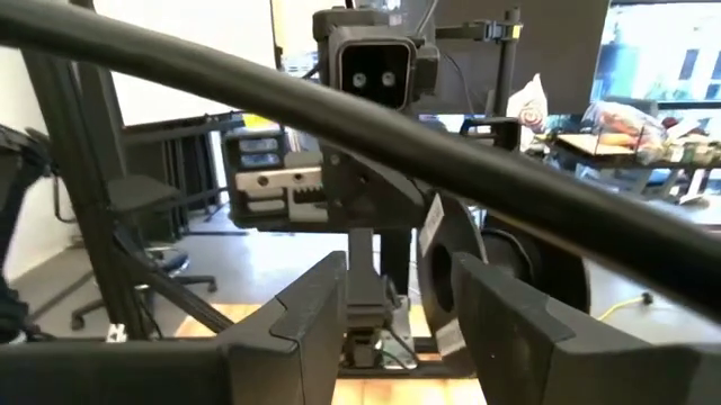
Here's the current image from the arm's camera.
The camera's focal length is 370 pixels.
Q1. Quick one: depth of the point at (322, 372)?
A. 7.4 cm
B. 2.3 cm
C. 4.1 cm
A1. A

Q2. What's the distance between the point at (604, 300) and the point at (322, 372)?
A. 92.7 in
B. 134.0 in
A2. A

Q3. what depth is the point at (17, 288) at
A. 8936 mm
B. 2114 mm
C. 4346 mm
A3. B

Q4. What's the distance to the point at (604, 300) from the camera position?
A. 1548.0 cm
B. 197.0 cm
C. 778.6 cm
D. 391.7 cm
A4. B

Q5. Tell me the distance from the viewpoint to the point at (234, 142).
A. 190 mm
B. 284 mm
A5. A

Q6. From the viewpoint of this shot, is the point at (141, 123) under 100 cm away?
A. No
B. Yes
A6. A

